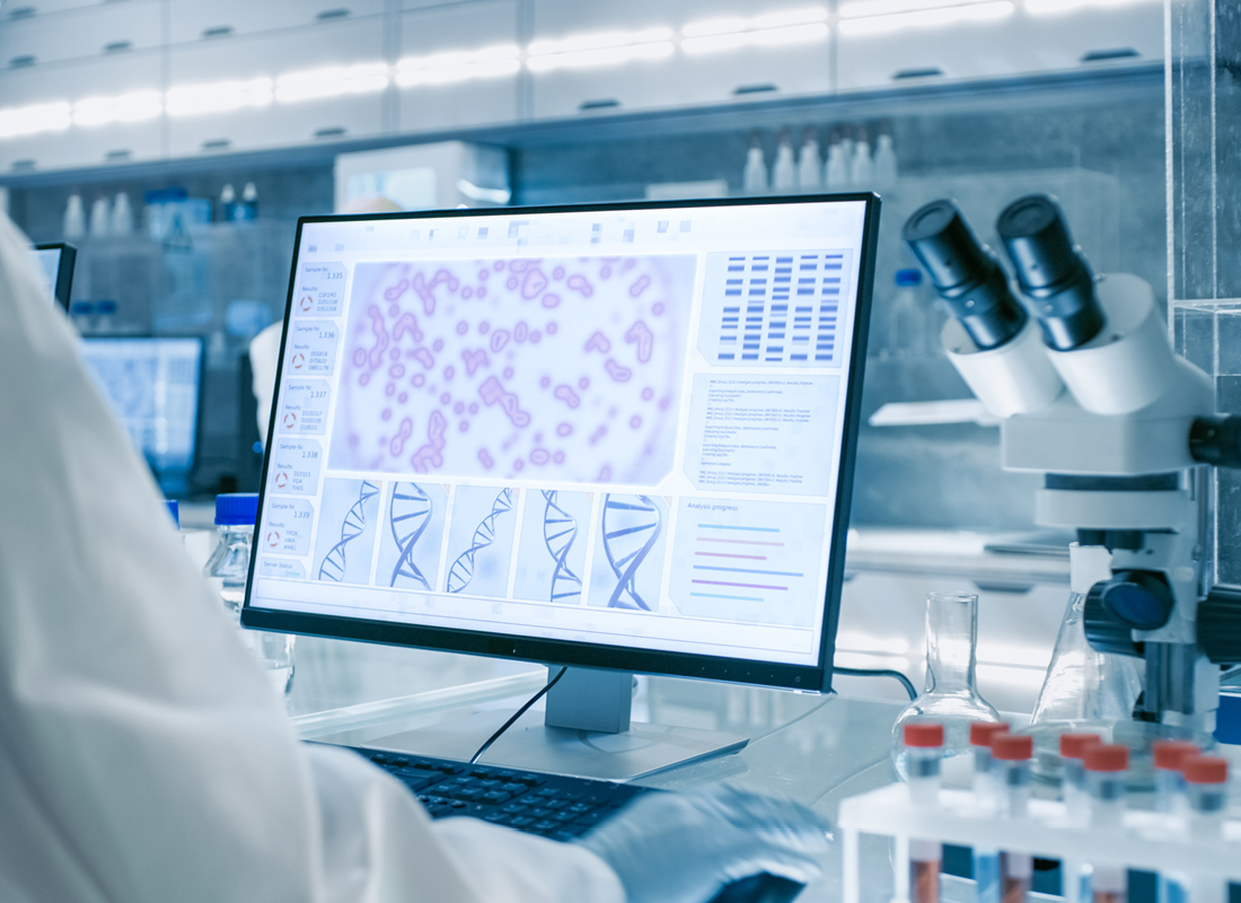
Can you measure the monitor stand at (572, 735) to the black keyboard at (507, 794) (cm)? ~22.0 centimetres
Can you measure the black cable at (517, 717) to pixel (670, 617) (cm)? ~21.9 centimetres
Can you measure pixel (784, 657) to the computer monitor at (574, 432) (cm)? ~27.0 centimetres
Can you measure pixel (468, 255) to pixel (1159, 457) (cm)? ~62.5 centimetres
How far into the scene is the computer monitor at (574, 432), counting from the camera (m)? ~1.573 metres
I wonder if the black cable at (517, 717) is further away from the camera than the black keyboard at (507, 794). yes
